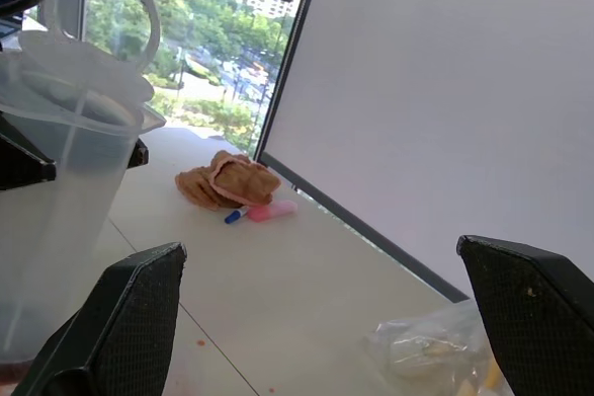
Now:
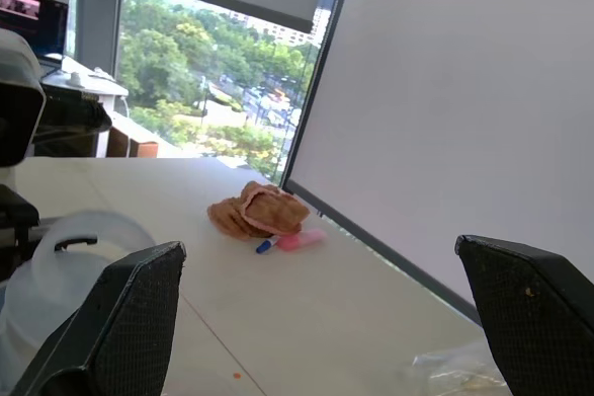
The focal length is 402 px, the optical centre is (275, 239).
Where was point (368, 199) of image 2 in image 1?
[341, 172]
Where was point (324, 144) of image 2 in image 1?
[298, 115]
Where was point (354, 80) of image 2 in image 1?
[329, 50]
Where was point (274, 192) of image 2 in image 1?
[244, 162]
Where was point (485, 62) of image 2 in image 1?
[459, 33]
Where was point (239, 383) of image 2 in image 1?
[203, 350]
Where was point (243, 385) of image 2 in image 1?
[205, 351]
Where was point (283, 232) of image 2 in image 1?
[253, 202]
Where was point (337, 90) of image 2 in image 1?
[312, 60]
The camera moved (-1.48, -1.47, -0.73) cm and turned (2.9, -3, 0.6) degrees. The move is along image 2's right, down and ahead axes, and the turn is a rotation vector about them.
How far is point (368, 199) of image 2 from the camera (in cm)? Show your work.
Same point in image 1: (341, 172)
Lens distortion: small
With the camera's turn undone = (341, 172) rotated by (-2.9, 3, -0.6) degrees = (362, 191)
Parallax in y = 191 - 199 = -8 px, too small to triangulate
Depth ~ 83.2 cm
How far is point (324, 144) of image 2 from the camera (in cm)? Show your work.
Same point in image 1: (298, 115)
Lens distortion: small
With the camera's turn undone = (298, 115) rotated by (-2.9, 3, -0.6) degrees = (318, 136)
Parallax in y = 136 - 144 = -8 px, too small to triangulate
Depth ~ 90.4 cm
